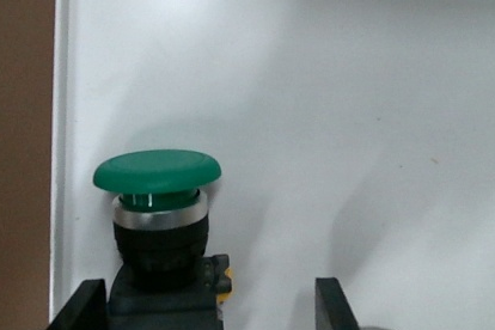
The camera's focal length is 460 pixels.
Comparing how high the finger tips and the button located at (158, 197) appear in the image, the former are lower.
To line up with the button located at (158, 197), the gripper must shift left.
